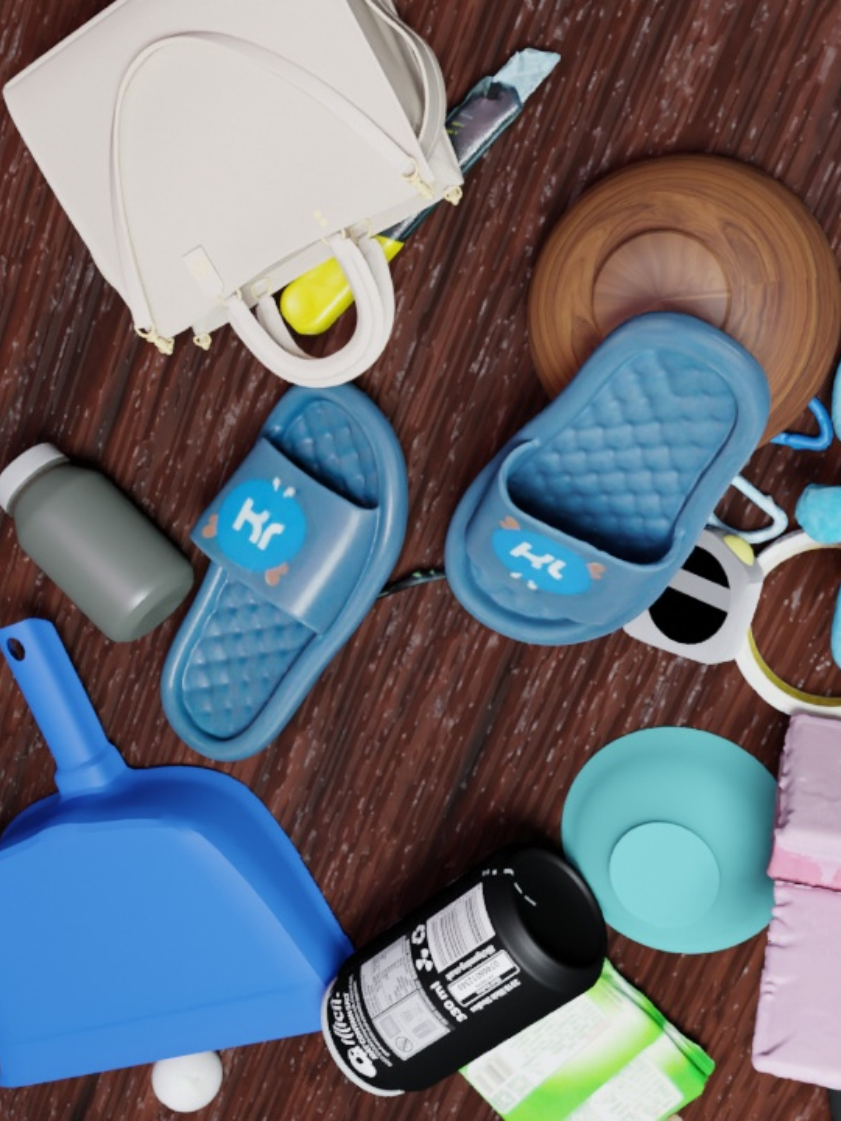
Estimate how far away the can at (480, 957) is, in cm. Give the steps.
Endpoints: (333, 1059), (589, 888)
Physical span ≈ 15.7 cm
Span in pixels = √((589 − 333)² + (1059 − 888)²) = 308 px
Focal length ≈ 1430 px
Depth = focal length × physical span ÷ span in pixels = 1430 × 15.7 ÷ 308 = 72.9 cm
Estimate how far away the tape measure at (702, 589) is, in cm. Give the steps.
Endpoints: (740, 537), (650, 646)
Physical span ≈ 6.8 cm
Span in pixels = √((740 − 650)² + (646 − 537)²) = 141 px
Depth = focal length × physical span ÷ span in pixels = 1430 × 6.8 ÷ 141 = 69.0 cm
